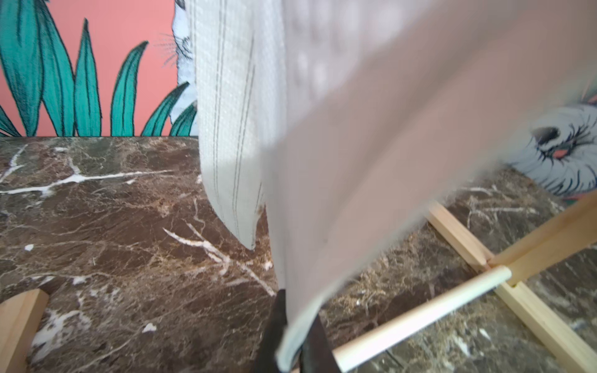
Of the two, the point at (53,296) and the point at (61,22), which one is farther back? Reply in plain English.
As for the point at (53,296) and the point at (61,22), the farther away is the point at (61,22).
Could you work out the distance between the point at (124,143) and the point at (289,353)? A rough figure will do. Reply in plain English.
Taking depth into account, the point at (124,143) and the point at (289,353) are 35 centimetres apart.
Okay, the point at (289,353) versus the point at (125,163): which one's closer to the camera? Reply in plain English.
Out of the point at (289,353) and the point at (125,163), closest to the camera is the point at (289,353).
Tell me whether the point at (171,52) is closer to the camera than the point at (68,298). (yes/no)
no
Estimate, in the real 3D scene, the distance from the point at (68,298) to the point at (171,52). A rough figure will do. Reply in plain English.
In the real scene, the point at (68,298) and the point at (171,52) are separated by 29 centimetres, point to point.
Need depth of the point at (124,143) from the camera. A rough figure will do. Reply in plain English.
In this image, the depth of the point at (124,143) is roughly 30 centimetres.
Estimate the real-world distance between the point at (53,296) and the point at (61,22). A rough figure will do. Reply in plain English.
The segment joining the point at (53,296) and the point at (61,22) has a length of 29 centimetres.
